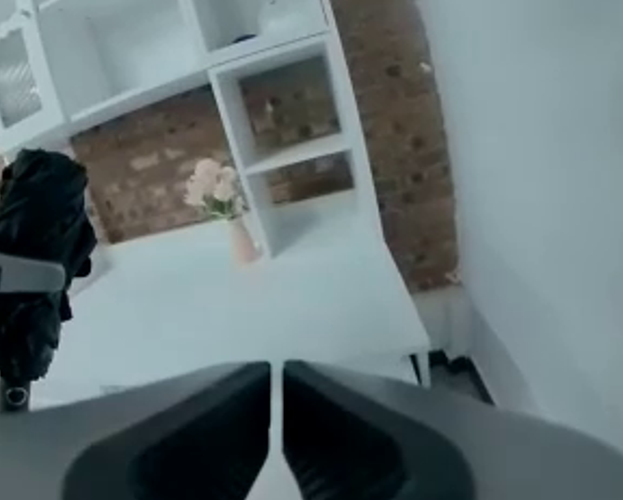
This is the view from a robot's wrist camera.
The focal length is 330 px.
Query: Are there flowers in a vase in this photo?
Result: Yes, pale flowers in a pinkish vase.
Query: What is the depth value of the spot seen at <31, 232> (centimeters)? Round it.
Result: 22 cm.
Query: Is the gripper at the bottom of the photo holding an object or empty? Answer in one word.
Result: Empty
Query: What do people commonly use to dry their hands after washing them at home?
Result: A towel
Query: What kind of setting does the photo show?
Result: It shows an indoor room with a white desk and shelving unit against a brick-patterned wall.
